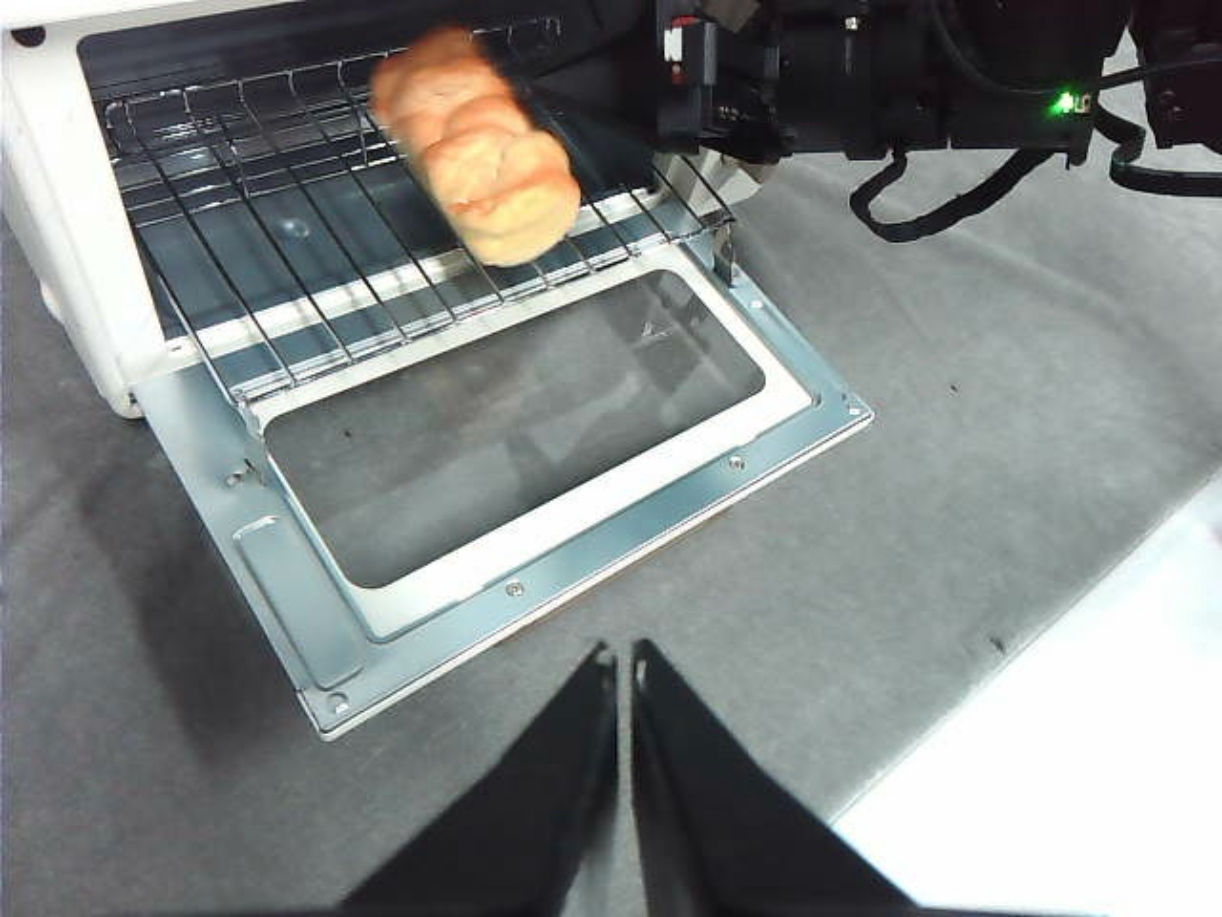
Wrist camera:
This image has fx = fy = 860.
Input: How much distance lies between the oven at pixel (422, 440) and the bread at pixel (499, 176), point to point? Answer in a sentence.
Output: Taking depth into account, the oven at pixel (422, 440) and the bread at pixel (499, 176) are 12.7 cm apart.
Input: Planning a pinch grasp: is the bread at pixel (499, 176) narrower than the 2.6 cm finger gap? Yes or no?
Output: No.
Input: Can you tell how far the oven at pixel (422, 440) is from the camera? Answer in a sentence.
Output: Relative to the camera, the oven at pixel (422, 440) sits at a depth of 41.0 cm.
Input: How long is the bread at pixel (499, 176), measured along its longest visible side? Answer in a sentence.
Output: In real life, the bread at pixel (499, 176) is about 9.9 cm long.
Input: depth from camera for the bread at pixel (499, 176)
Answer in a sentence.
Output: The range from the camera to the bread at pixel (499, 176) is 35.8 cm.
